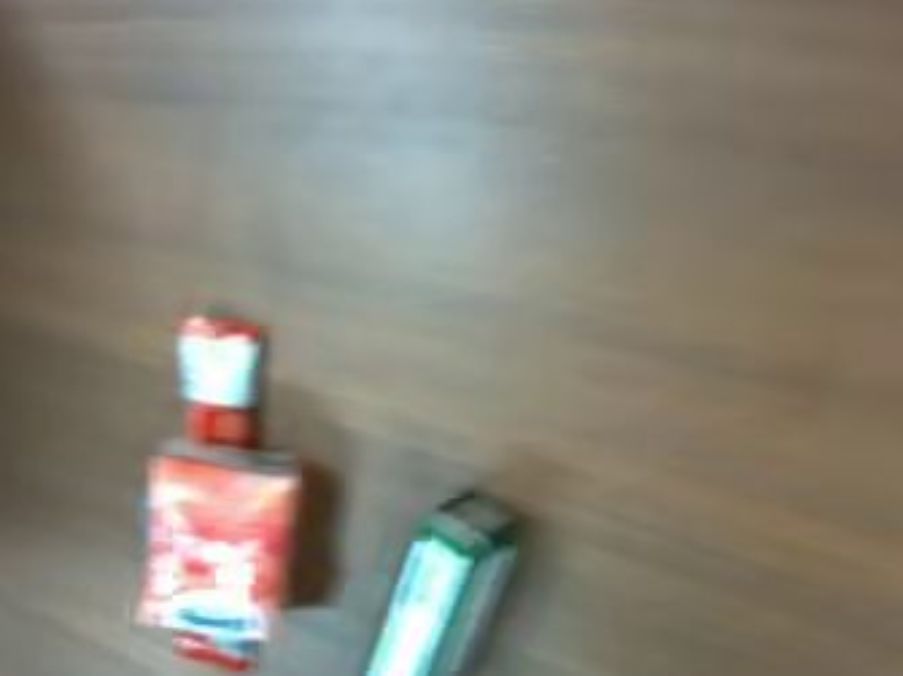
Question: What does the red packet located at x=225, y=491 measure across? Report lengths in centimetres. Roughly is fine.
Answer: Best guess: 5 cm.

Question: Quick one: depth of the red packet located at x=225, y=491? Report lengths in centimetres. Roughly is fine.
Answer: It's roughly 32 cm from the lens.

